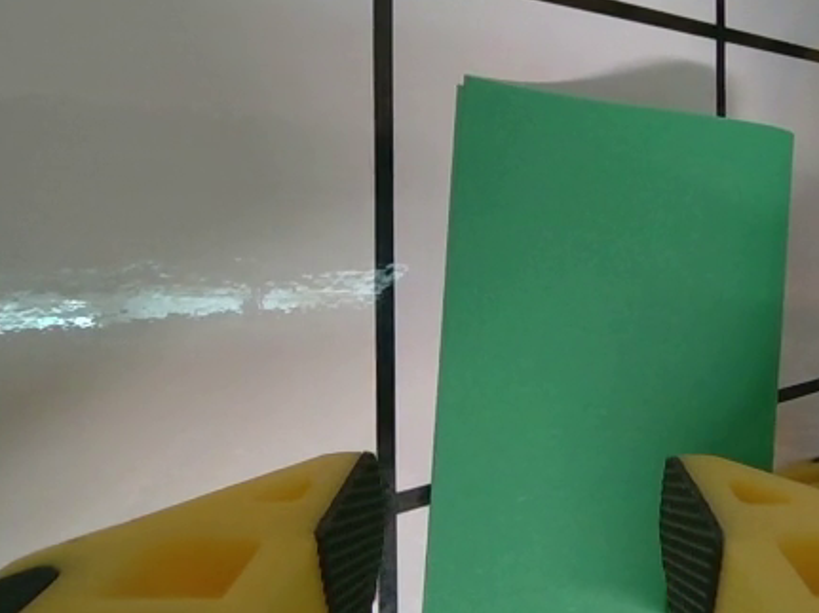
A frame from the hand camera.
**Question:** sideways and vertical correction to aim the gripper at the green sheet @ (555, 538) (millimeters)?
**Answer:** 8 mm to the right, then 59 mm down

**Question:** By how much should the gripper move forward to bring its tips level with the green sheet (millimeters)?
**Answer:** roughly 42 mm

